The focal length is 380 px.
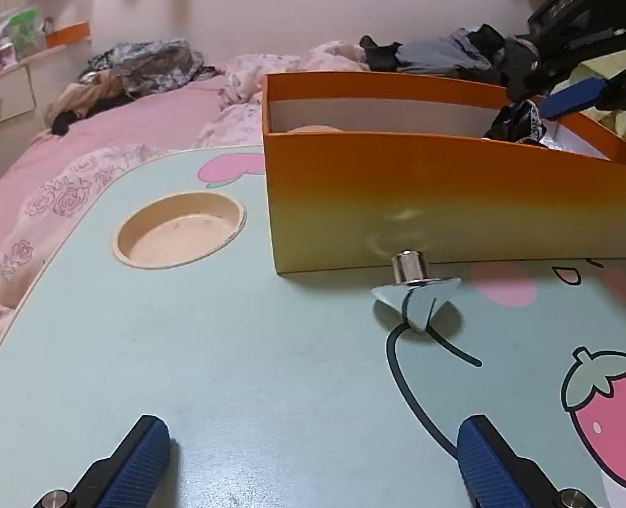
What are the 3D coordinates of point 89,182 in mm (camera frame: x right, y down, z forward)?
(-205, -73, 305)

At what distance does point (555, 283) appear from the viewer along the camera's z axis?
17.1cm

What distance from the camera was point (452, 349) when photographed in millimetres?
136

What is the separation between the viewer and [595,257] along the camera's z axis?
18.9cm

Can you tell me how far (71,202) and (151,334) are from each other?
0.753 feet

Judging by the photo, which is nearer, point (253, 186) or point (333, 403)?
point (333, 403)

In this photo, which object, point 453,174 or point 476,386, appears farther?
point 453,174

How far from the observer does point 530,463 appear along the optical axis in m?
0.070

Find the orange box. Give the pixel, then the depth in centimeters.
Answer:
(455, 216), 16.1 centimeters

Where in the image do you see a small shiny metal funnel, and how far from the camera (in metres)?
(413,282), 0.139 metres

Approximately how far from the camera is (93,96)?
1.078 meters

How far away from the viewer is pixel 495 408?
0.114 m

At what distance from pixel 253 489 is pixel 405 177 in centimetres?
12.5

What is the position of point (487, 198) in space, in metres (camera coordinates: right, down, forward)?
(0.077, -0.027, 0.155)

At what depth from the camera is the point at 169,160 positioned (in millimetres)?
288

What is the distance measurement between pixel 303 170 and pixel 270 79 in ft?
0.404

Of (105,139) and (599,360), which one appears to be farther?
(105,139)

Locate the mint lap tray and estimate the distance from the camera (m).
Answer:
(202, 363), 0.131 m

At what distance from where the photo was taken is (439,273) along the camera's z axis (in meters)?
0.174

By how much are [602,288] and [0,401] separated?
304 millimetres
